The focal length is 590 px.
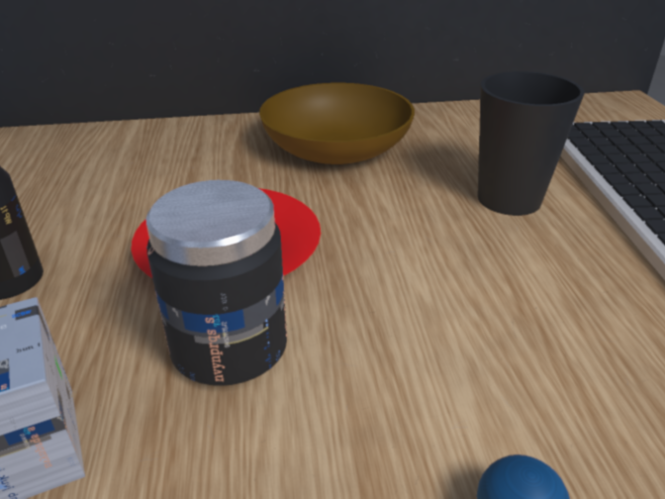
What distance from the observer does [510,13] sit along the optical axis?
667 millimetres

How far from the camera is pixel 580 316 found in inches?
15.68

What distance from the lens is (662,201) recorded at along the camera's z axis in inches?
19.21

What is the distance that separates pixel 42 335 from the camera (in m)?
0.281

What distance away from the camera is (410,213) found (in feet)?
1.660

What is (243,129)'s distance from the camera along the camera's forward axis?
653 mm

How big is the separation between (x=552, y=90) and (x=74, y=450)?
17.21 inches

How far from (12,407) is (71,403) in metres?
0.072

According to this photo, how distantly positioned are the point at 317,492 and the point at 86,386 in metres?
0.154

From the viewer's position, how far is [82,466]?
0.296 m

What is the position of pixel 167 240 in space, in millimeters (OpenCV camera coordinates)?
(-82, -5, 290)

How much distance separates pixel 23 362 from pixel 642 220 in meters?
0.442

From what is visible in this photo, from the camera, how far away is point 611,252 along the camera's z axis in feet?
1.503

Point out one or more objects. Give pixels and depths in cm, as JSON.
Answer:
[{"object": "bowl", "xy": [336, 121], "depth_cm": 64.7}, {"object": "jar", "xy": [219, 280], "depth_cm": 29.5}, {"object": "cup", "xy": [522, 137], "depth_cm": 45.3}]

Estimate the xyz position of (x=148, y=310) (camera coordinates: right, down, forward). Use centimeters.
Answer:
(-12.7, 4.2, 40.2)
